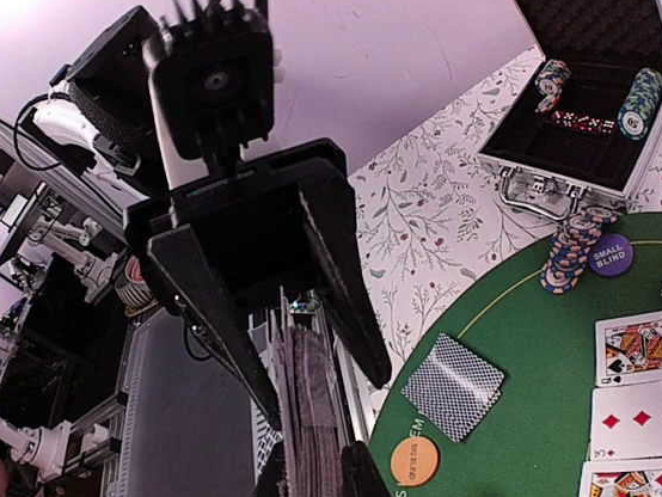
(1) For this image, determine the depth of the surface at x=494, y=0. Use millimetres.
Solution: 582
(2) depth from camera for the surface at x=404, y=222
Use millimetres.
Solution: 541
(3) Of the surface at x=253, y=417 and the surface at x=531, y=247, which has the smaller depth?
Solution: surface at x=531, y=247
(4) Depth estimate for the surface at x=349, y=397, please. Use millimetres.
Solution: 433
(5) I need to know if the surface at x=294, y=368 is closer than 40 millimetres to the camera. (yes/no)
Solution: No
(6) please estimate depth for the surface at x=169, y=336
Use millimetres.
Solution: 783
